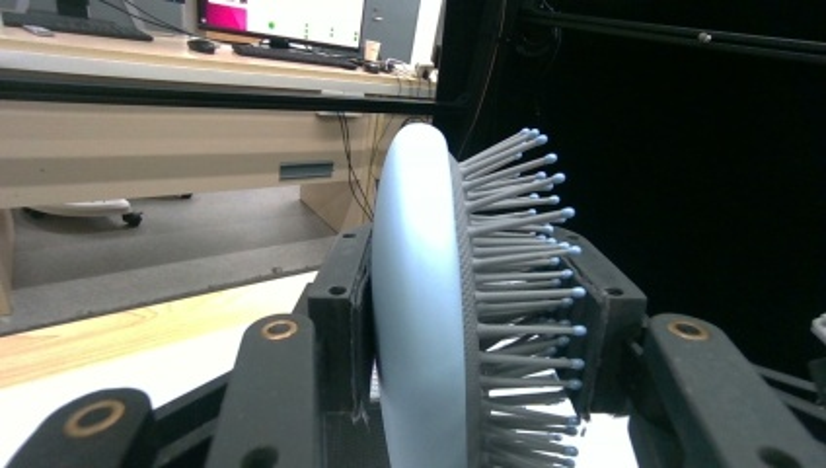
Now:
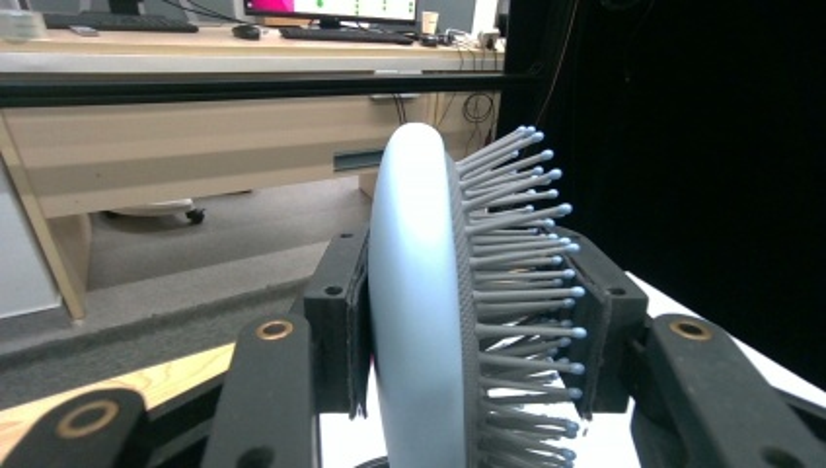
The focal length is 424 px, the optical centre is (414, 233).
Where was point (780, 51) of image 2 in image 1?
[643, 100]
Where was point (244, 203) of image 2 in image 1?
[183, 209]
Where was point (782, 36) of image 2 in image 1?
[643, 89]
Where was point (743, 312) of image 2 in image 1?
hidden
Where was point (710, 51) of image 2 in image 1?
[597, 96]
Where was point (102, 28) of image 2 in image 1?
[57, 29]
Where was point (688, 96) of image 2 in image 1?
[583, 130]
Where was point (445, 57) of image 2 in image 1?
[385, 83]
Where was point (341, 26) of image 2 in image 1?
[290, 47]
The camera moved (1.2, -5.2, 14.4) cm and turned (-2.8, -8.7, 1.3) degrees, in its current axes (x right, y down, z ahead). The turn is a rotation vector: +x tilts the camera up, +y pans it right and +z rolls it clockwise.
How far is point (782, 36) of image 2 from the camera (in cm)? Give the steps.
Match in image 1: (643, 89)
Lens distortion: small
With the camera's turn undone = (643, 89) rotated by (2.8, 8.7, -1.3) degrees = (736, 42)
Parallax in x = 736 - 782 = -46 px
Pixels from centre = 736 - 414 = 322 px
Depth = (focal length · move right - pixels from centre · move ahead) / parallax = (424 · 1.2 - 322 · 14.4) / (-46) = (508.8 - 4636.8) / (-46) = -4128 / (-46) = 89.7 cm
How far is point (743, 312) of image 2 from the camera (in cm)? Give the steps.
Match in image 1: hidden, so can't triangulate
Depth ≈ 108.0 cm
